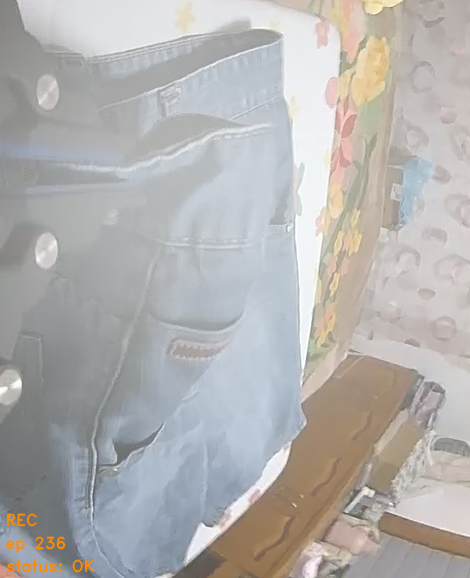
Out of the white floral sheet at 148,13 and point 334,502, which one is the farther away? Point 334,502
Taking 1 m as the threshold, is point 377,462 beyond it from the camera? Yes
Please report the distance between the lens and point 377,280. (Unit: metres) 2.32 m
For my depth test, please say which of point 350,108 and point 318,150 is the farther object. Point 350,108
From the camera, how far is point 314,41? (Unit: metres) 0.37 m
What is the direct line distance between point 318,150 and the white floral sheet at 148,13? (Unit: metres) 0.26 m
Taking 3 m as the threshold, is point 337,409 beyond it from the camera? No
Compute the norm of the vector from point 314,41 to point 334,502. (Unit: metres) 1.83 m
